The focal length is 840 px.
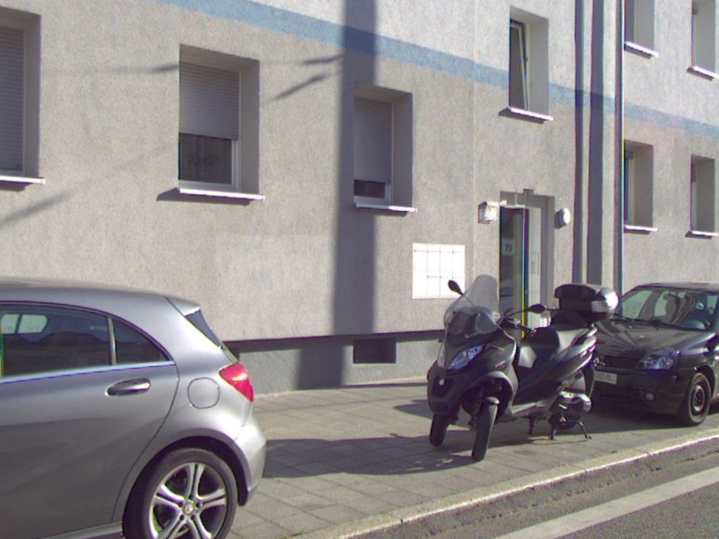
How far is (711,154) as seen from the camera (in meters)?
17.4

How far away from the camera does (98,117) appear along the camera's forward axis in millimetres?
7918

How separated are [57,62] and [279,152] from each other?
2711 mm

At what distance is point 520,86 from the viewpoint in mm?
13819

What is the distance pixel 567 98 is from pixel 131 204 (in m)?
8.01

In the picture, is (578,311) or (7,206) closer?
(7,206)

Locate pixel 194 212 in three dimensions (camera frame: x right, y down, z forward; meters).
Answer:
(-1.73, -0.57, 8.70)

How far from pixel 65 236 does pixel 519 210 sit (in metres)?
8.04

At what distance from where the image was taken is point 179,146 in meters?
9.34

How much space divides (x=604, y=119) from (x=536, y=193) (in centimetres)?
205

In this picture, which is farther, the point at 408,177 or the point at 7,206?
the point at 408,177

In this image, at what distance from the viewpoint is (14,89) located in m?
7.73

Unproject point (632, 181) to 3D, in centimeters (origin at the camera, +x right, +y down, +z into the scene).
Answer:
(497, -155, 1578)

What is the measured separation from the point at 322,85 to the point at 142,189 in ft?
8.93

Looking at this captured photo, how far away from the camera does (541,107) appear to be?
13423 millimetres

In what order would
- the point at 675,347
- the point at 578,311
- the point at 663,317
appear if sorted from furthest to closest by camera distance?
1. the point at 663,317
2. the point at 675,347
3. the point at 578,311

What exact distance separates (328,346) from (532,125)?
5.09 metres

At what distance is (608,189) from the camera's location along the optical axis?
47.1 ft

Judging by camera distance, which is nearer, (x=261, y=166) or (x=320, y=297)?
(x=261, y=166)

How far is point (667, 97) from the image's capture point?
1576 cm

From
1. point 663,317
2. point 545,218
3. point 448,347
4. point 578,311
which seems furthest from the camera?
point 545,218

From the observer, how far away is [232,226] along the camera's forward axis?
905 cm

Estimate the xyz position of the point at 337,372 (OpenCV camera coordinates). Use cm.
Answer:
(-29, 121, 1029)
